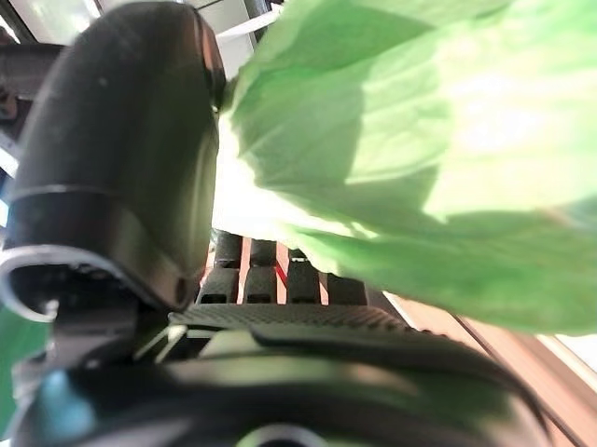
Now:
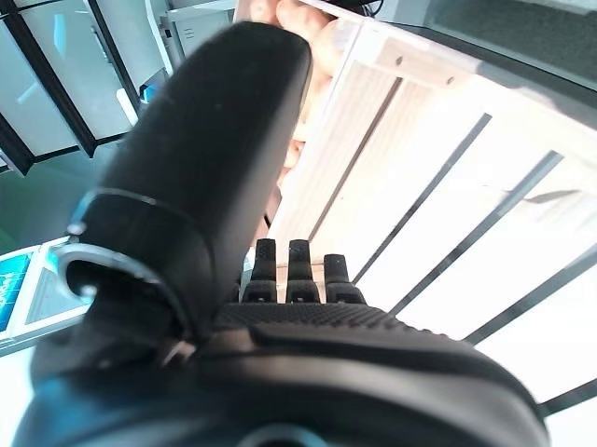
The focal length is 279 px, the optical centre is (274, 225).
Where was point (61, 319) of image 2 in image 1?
hidden
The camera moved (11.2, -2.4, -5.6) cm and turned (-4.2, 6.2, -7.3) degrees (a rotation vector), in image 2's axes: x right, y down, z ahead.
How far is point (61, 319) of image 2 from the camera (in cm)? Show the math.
In image 1: hidden, so can't triangulate
Estimated depth: about 115.6 cm
